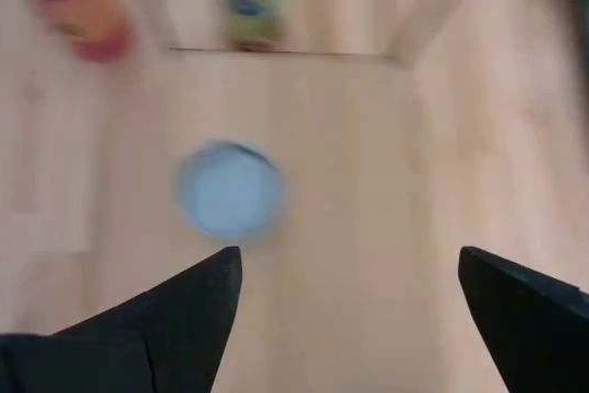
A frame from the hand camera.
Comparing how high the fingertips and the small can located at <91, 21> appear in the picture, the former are lower.
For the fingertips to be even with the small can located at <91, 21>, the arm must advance 8.6 in.
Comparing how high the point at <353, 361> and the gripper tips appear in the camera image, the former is lower.
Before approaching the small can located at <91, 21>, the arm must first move 7.8 in to the left and 3.6 in up.
